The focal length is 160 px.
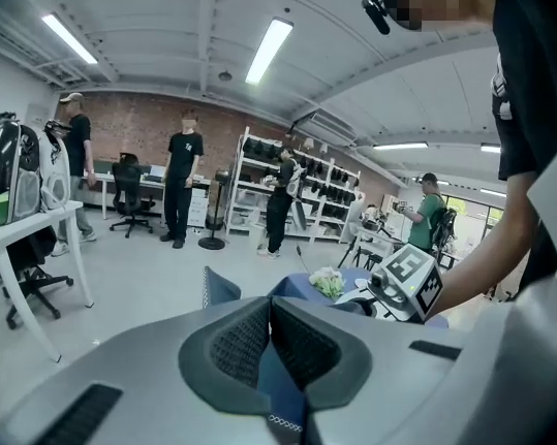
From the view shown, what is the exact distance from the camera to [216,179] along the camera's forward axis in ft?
6.926

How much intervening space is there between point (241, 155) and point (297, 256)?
6.919ft

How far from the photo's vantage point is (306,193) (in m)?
3.508

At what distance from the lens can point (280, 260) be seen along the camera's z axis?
2462mm

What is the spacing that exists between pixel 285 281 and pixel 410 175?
6.377 m

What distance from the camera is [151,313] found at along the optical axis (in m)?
0.916

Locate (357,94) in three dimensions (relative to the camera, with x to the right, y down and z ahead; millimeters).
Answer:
(1384, -2201, 2098)

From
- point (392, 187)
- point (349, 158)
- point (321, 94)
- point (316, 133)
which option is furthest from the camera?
point (392, 187)

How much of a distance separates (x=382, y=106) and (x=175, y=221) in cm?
401.5

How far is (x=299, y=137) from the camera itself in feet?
11.785

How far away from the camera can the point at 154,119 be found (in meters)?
2.323

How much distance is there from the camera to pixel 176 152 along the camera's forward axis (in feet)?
5.600

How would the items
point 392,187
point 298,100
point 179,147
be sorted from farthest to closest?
point 392,187
point 298,100
point 179,147

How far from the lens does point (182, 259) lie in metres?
1.738

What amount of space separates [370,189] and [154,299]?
6116 mm

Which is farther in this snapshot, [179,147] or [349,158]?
[349,158]

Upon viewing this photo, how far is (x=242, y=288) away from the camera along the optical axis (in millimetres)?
1574

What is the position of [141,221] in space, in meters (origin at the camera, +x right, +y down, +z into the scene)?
(-2.314, -0.012, 2.098)

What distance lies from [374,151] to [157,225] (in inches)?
232.75

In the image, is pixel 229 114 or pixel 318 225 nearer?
pixel 229 114

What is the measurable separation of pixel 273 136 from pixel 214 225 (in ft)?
8.436

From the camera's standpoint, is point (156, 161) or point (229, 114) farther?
point (229, 114)

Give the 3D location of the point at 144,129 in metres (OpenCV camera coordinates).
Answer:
(-2.750, -1.936, 2.287)
